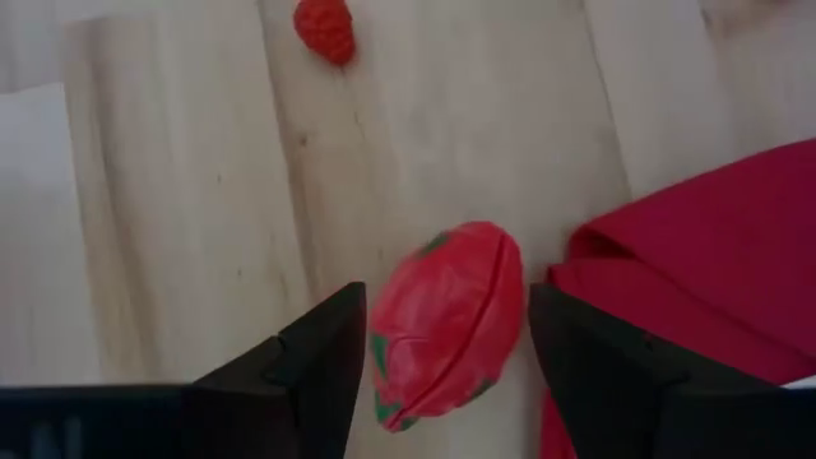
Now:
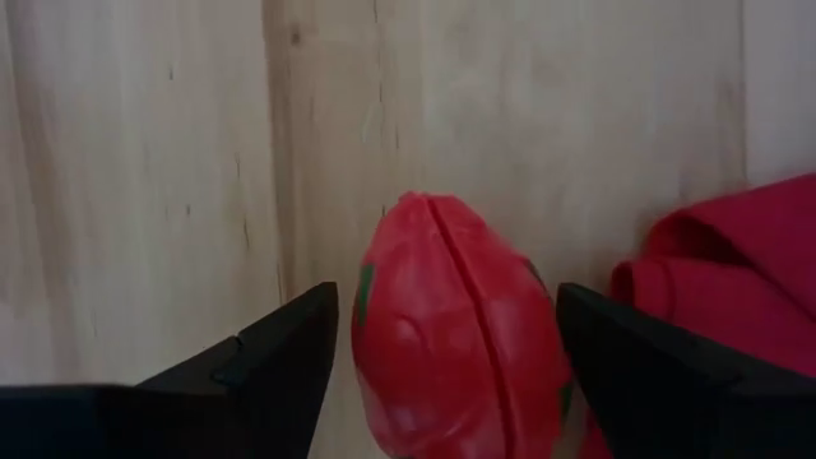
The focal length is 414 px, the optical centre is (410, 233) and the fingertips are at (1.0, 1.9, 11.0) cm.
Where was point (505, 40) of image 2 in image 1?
[449, 123]
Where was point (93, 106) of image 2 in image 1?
[166, 209]
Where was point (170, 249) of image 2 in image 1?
[227, 304]
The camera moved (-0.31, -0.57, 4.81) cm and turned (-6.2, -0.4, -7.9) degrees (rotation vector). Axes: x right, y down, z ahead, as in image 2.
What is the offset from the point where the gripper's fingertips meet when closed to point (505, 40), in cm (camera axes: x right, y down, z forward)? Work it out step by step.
Same point in image 1: (449, 123)
Lens distortion: small
With the camera's turn undone = (449, 123) rotated by (6.2, 0.4, 7.9) degrees = (472, 80)
Shift in y = 80 − 40 = 40 px
Pixels from centre = 80 − 233 = -153 px
Depth = (focal length × move down − pixels from centre × move ahead) / shift = (414 × (-0.57) − (-153) × 4.81) / 40 = (-235.98 − (-735.93)) / 40 = 499.95 / 40 = 12.5 cm
Right of the camera = (x − centre x) × depth / focal length = (505 − 410) × 12.5 / 414 = 2.9 cm
Down from the camera = (y − centre y) × depth / focal length = (40 − 233) × 12.5 / 414 = -5.8 cm
From the fingertips = (right, down, depth) − fingertips = (2.9, -5.8, 12.5) − (1.0, 1.9, 11.0) = (1.9, -7.7, 1.5) cm
Would the fingertips close on that exact spot? no
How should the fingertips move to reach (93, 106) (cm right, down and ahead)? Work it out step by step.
Same point in image 1: (166, 209)
Lens distortion: small
With the camera's turn undone = (166, 209) rotated by (6.2, 0.4, 7.9) degrees = (175, 130)
Shift in x = 175 − 93 = 82 px
Pixels from centre = 175 − 410 = -235 px
Depth = (focal length × move right − pixels from centre × move ahead) / shift = (414 × (-0.31) − (-235) × 4.81) / 82 = (-128.34 − (-1130.35)) / 82 = 1002.01 / 82 = 12.2 cm
Right of the camera ≈ -9.5 cm
Down from the camera ≈ -3.8 cm
From the fingertips = (right, down, depth) − fingertips = (-9.5, -3.8, 12.2) − (1.0, 1.9, 11.0) = (-10.5, -5.7, 1.2) cm
Would the fingertips close on that exact spot? no
